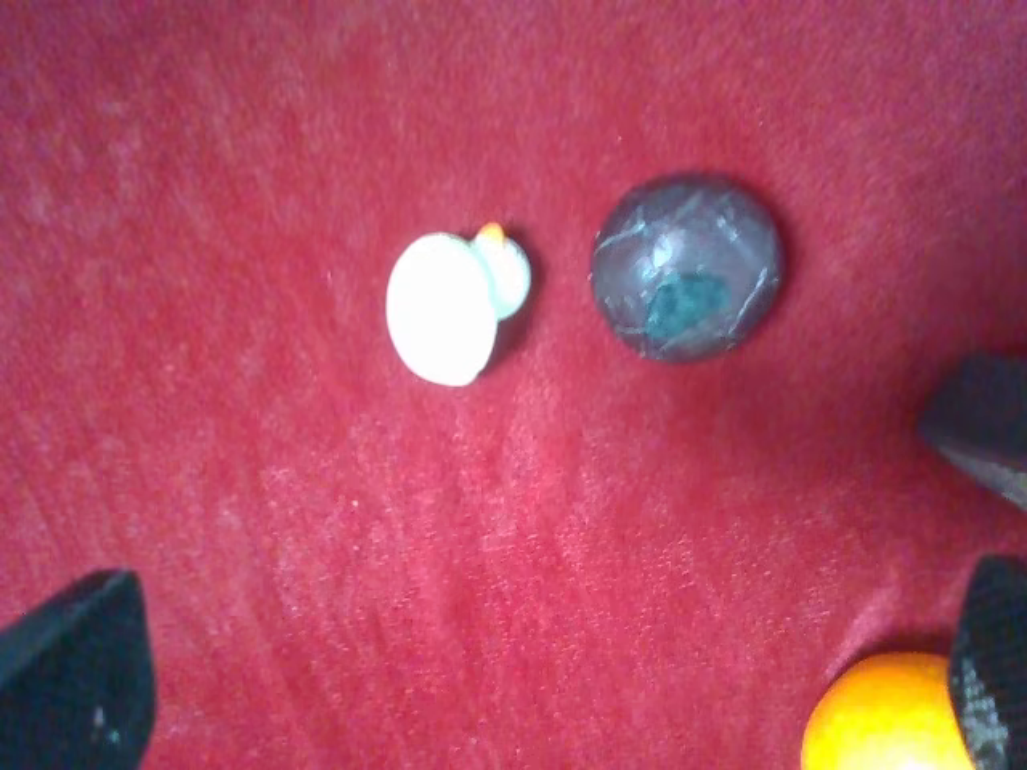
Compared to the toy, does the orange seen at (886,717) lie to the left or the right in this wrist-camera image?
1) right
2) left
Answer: 1)
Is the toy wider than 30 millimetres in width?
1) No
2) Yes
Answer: 2)
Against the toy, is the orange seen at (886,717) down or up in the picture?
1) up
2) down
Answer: 2)
